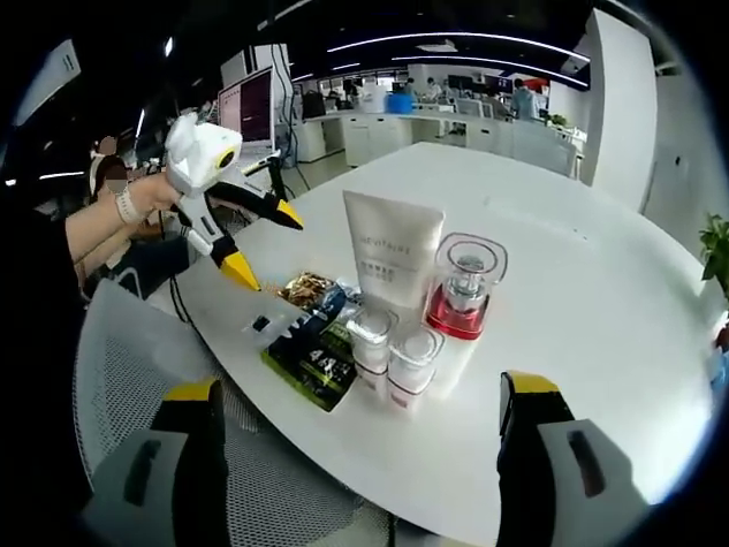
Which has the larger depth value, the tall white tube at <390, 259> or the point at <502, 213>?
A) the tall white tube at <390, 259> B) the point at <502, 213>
B) the point at <502, 213>
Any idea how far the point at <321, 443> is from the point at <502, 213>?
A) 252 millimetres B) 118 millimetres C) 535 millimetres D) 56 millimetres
C) 535 millimetres
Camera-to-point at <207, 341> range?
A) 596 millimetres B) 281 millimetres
B) 281 millimetres
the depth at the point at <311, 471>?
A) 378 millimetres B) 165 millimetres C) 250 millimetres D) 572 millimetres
B) 165 millimetres
